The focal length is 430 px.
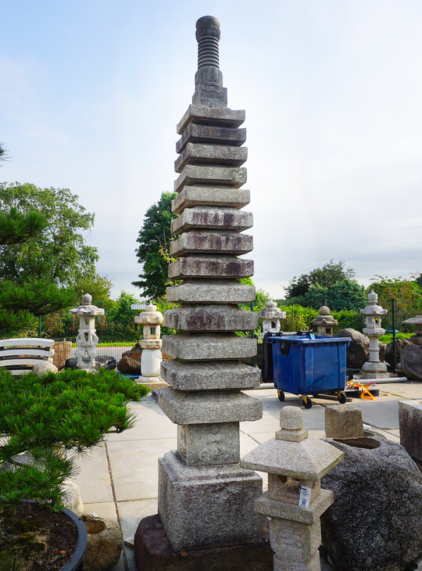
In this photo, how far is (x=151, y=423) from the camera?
22.3 ft

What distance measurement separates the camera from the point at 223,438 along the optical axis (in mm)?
2932

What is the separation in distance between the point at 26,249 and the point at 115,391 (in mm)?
26340

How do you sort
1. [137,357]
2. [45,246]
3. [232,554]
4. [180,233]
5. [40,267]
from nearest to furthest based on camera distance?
[232,554] → [180,233] → [40,267] → [137,357] → [45,246]

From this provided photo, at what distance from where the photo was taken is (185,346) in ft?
9.48

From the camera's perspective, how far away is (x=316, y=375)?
7.42 metres

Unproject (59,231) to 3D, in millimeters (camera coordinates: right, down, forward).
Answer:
(-10662, -3830, 30578)

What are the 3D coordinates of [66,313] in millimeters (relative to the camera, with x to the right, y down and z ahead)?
(-6106, 1168, 18266)

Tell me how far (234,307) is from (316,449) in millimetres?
1126

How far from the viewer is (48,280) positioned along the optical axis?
3.06 metres

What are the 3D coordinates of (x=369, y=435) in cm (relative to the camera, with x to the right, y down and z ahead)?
(132, 125, 362)

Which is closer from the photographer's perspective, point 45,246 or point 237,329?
point 237,329

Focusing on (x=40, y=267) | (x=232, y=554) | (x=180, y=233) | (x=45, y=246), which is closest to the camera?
(x=232, y=554)

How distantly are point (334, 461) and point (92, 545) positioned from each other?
1.63 meters

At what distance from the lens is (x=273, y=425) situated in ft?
21.1

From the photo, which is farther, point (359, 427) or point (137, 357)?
point (137, 357)

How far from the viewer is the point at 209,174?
3121mm

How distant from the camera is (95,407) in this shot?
2.32 m

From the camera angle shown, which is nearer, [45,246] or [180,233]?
[180,233]

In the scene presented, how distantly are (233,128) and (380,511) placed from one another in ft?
9.30

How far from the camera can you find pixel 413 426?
4.32 metres

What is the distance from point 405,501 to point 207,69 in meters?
3.34

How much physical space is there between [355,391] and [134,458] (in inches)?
203
